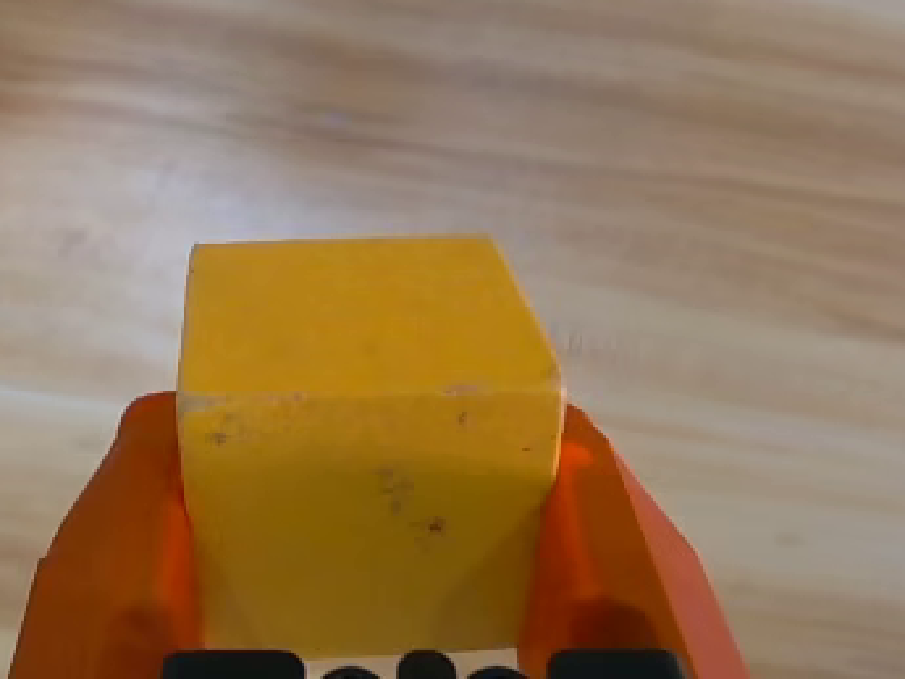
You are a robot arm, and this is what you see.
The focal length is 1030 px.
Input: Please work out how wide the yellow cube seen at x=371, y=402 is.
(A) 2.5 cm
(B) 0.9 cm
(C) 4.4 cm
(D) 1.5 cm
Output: (C) 4.4 cm
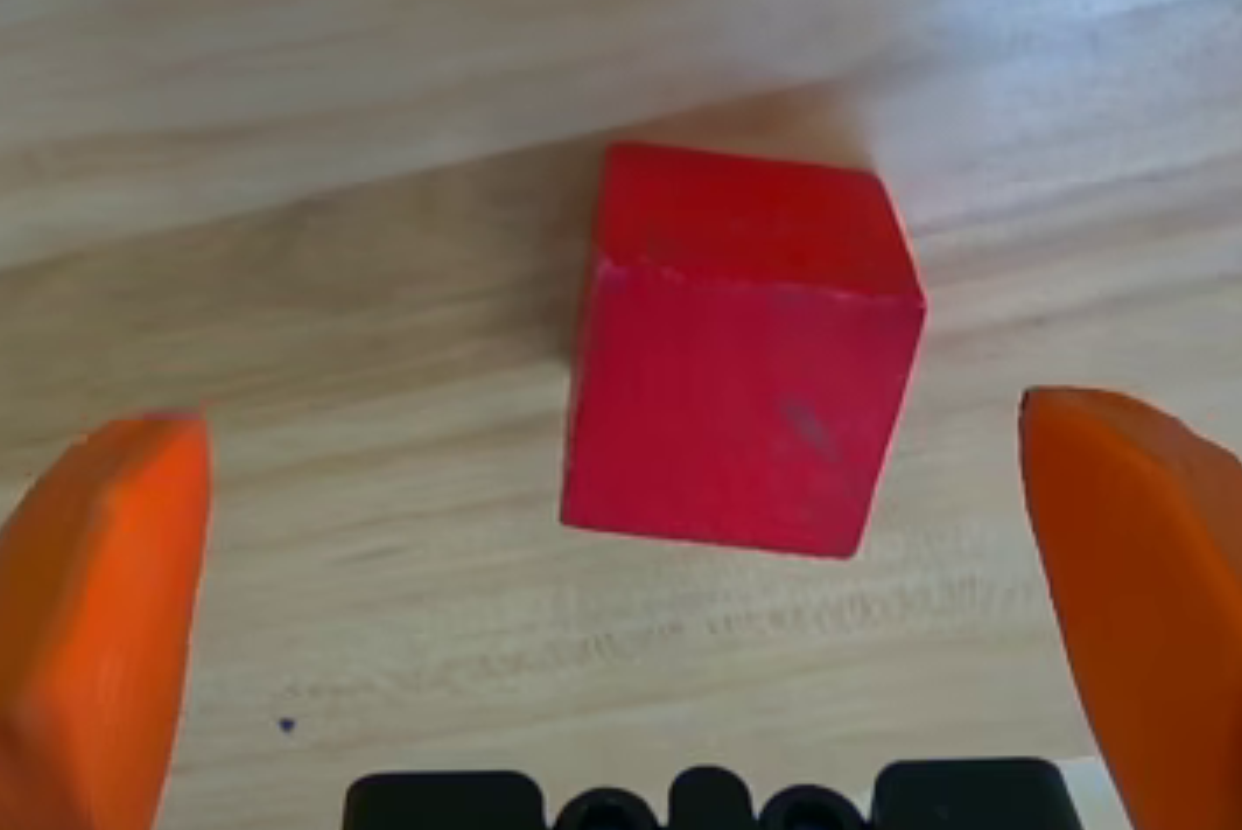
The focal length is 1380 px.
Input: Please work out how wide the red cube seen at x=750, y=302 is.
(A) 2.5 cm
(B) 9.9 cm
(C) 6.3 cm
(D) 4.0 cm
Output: (D) 4.0 cm
